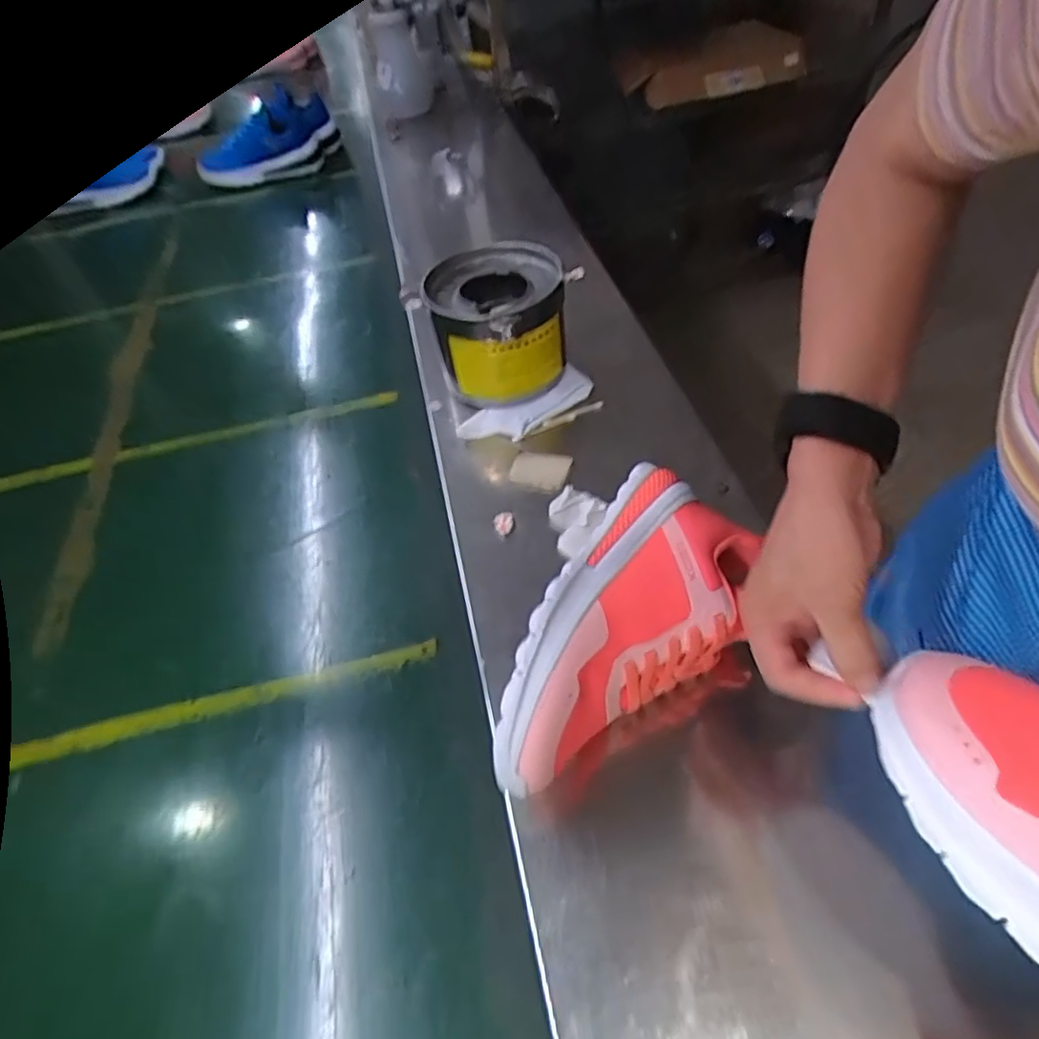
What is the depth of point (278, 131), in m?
1.175
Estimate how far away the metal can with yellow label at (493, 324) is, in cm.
67.1
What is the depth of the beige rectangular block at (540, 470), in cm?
61.3
